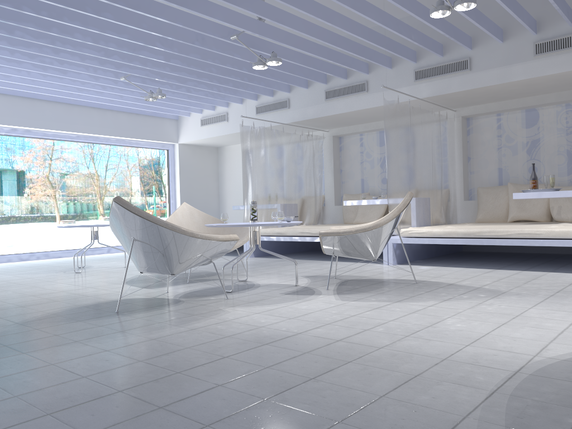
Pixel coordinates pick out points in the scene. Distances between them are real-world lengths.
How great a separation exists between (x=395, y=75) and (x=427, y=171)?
4.37 feet

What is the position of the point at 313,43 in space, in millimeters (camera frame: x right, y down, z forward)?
(324, -2006, 5803)

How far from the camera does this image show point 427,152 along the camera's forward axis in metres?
6.26

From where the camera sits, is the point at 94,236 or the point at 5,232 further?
the point at 5,232

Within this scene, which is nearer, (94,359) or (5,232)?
(94,359)

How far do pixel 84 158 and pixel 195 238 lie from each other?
7.61 metres

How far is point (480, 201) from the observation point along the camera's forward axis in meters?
6.66

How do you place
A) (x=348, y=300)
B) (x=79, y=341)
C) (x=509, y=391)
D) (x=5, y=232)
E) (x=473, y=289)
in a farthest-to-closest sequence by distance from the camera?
(x=5, y=232)
(x=473, y=289)
(x=348, y=300)
(x=79, y=341)
(x=509, y=391)

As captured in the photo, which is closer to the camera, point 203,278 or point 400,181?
point 203,278

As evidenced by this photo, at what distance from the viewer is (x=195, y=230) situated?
16.9ft

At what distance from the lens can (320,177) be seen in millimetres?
8231

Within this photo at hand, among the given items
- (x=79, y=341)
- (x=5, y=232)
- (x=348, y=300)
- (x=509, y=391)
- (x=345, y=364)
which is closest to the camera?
(x=509, y=391)

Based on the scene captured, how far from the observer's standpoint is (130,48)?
5549 mm

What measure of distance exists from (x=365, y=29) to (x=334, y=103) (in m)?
1.80

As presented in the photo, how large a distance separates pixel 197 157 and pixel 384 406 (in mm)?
8719

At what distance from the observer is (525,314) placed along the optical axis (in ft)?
9.19

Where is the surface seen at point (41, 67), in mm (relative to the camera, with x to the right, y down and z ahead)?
(-3052, -1827, 6173)

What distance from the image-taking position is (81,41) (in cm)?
515

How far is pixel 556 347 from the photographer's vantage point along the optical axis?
6.98 ft

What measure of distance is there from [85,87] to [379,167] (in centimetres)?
457

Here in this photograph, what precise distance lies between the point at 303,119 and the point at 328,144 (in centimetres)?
107

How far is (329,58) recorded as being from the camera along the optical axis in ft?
19.8

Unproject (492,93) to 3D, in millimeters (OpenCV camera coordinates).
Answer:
(2546, -1488, 6094)
